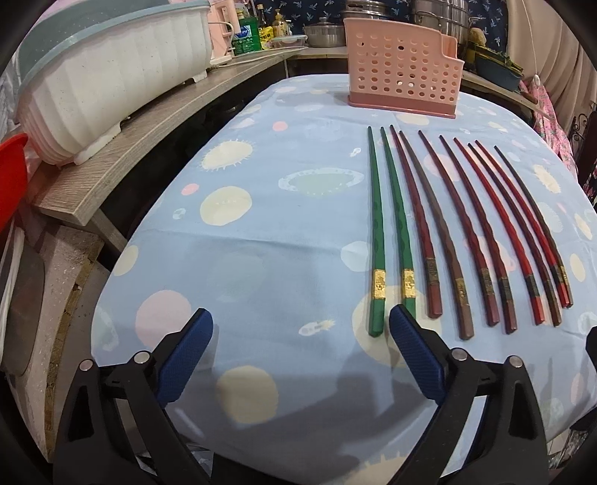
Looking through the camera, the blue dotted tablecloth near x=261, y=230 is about seven inches away.
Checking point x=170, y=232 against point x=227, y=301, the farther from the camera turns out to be point x=170, y=232.
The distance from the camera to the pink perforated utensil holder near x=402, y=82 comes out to ten inches.
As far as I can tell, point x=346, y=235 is six inches from the camera.
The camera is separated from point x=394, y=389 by four inches.
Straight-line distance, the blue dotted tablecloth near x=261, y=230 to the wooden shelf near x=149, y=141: seven inches.
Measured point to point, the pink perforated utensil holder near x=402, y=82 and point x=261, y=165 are ten inches apart.
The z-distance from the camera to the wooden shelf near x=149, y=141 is eight inches.
